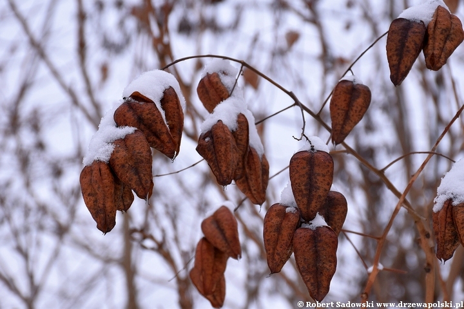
[INFO] larger object (the brown seed pod at [316, 259] vs the thin branch at [350, 69]): the thin branch
[INFO] the brown seed pod at [316, 259] width, estimated: 2.4 cm
[INFO] depth order the thin branch at [350, 69] vs the brown seed pod at [316, 259] - farther: the thin branch
[INFO] the thin branch at [350, 69] to the brown seed pod at [316, 259] straight line: 16.3 cm
